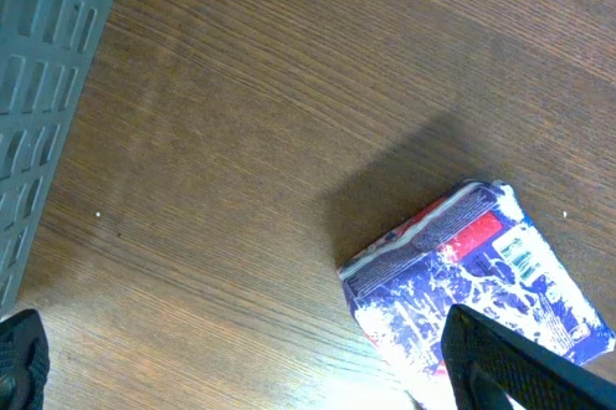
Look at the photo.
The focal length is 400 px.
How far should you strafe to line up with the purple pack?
133 mm right, roughly.
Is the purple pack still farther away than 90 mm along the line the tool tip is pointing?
Yes.
